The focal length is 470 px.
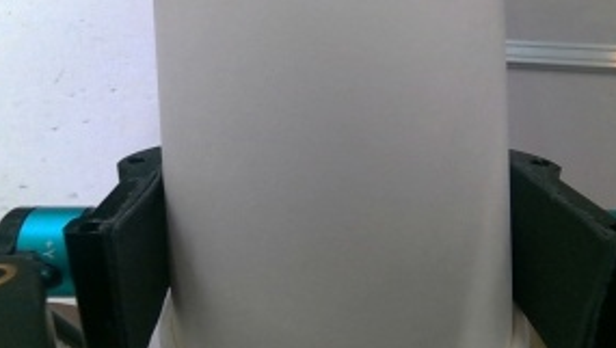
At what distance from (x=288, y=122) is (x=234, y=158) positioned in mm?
11

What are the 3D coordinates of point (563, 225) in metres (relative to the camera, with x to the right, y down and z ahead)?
(0.042, 0.009, 0.079)

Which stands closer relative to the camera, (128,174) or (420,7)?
(420,7)

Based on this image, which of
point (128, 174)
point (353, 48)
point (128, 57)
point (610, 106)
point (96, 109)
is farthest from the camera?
point (610, 106)

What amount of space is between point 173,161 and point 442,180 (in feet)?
0.148

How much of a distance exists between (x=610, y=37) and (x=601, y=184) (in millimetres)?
423

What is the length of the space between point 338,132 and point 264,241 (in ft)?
0.067

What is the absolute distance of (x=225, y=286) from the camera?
0.255ft

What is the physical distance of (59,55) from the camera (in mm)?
323

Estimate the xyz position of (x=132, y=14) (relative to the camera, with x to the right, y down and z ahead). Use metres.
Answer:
(-0.131, -0.120, 0.345)

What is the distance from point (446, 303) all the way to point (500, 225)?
17mm

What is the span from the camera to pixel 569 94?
1047mm

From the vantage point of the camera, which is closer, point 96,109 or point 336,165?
point 336,165

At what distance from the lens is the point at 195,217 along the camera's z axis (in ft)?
0.260

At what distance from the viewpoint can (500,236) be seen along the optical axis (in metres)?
0.083

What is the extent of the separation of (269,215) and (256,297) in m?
0.014

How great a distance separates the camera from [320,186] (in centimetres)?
7.1

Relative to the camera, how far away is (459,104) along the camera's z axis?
7.3cm

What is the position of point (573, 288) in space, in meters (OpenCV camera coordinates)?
(0.042, 0.018, 0.076)

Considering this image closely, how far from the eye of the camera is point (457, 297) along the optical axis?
0.077m

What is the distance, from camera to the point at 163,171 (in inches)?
3.50

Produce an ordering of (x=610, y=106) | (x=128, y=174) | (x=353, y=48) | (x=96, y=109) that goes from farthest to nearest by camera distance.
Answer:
(x=610, y=106) > (x=96, y=109) > (x=128, y=174) > (x=353, y=48)

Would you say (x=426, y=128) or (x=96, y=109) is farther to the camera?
(x=96, y=109)
